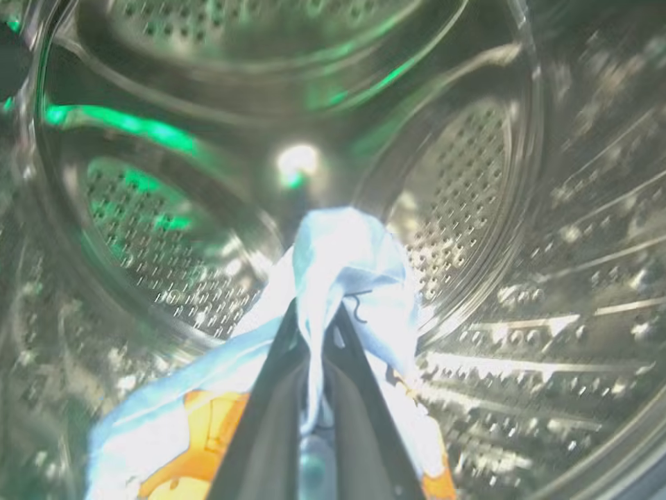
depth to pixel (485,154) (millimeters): 372
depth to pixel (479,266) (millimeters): 411
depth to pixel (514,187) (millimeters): 380
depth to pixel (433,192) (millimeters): 379
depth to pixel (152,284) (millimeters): 379
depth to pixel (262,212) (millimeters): 360
